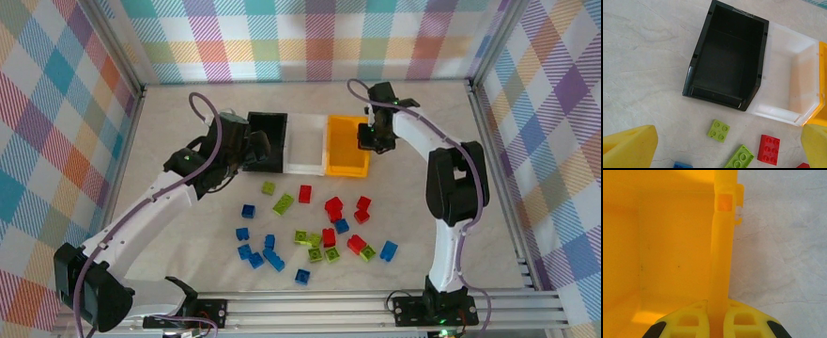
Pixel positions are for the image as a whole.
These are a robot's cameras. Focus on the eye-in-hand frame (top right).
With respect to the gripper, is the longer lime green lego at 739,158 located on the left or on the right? Easy: right.
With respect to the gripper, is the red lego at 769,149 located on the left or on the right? Easy: right.
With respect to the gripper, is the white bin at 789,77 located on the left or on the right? Easy: right.
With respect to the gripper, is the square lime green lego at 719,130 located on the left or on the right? Easy: left.
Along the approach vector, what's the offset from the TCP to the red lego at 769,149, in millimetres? Approximately 133 mm.
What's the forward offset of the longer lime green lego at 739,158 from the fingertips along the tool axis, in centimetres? 11.8 cm from the fingertips.
